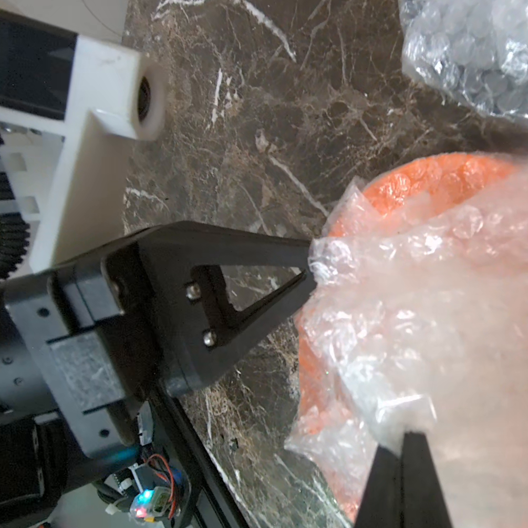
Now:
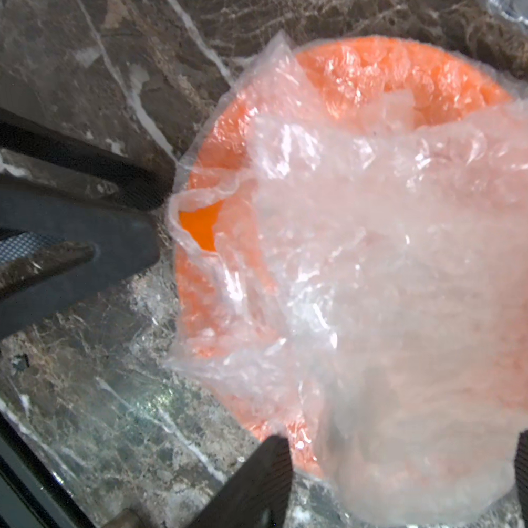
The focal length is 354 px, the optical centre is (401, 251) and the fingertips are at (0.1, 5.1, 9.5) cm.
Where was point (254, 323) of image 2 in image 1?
[338, 403]
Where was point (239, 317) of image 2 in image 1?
[331, 397]
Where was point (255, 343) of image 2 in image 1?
[336, 422]
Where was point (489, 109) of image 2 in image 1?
[490, 186]
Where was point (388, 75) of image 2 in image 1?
[428, 184]
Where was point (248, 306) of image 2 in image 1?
[334, 387]
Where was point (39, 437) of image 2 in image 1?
[246, 504]
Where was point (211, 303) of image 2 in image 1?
[317, 387]
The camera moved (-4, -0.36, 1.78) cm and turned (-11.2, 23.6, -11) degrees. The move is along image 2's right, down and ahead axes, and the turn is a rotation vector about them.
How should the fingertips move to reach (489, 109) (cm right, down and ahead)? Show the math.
Match in image 1: (490, 186)
Lens distortion: small
Without the rotation = (490, 186) rotated by (11.2, -23.6, 11) degrees = (361, 118)
Parallax in x = 361 − 489 = -128 px
Pixels from centre = 361 − 401 = -40 px
Depth = (focal length × move right − pixels from centre × move ahead) ÷ parallax = (354 × (-4) − (-40) × 1.78) ÷ (-128) = (-1416 − (-71.2)) ÷ (-128) = -1344.8 ÷ (-128) = 10.5 cm
Right of the camera ≈ 2.6 cm
Down from the camera ≈ -3.9 cm
From the fingertips = (right, down, depth) − fingertips = (2.6, -3.9, 10.5) − (0.1, 5.1, 9.5) = (2.5, -9.0, 1.0) cm
Between the fingers? no
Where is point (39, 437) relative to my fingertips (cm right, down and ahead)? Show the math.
Match in image 1: (246, 504)
Lens distortion: small
Without the rotation = (246, 504) rotated by (11.2, -23.6, 11) degrees = (1, 422)
Parallax in x = 1 − 39 = -38 px
Pixels from centre = 1 − 401 = -400 px
Depth = (focal length × move right − pixels from centre × move ahead) ÷ parallax = (354 × (-4) − (-400) × 1.78) ÷ (-38) = (-1416 − (-712)) ÷ (-38) = -704 ÷ (-38) = 18.5 cm
Right of the camera ≈ -19.0 cm
Down from the camera ≈ 9.1 cm
From the fingertips = (right, down, depth) − fingertips = (-19.0, 9.1, 18.5) − (0.1, 5.1, 9.5) = (-19.1, 4.0, 9.0) cm
Between the fingers? no
